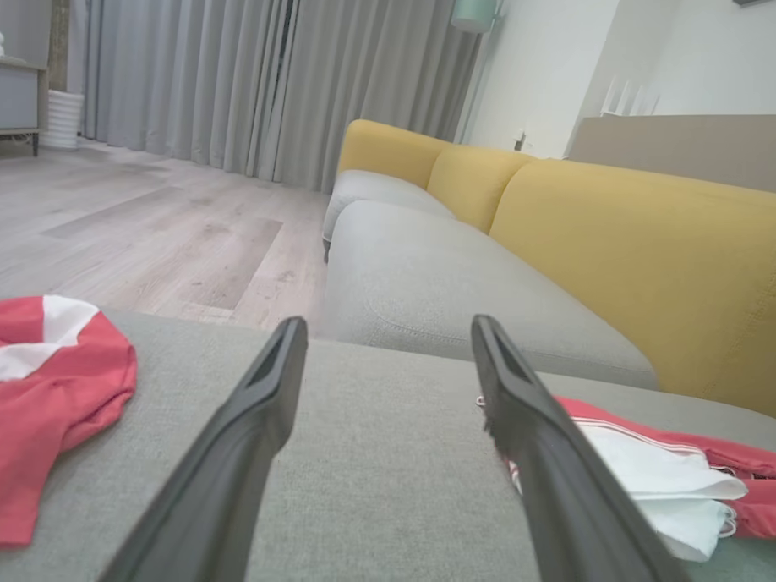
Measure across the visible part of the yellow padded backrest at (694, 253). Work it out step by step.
Actual size ≈ 41.1 cm
Opposite edges: (658, 380), (715, 183)
Apparent size = √((715 - 658)² + (380 - 183)²) = 205 px
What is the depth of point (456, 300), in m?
0.701
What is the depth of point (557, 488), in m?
0.063
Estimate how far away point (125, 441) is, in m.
0.239
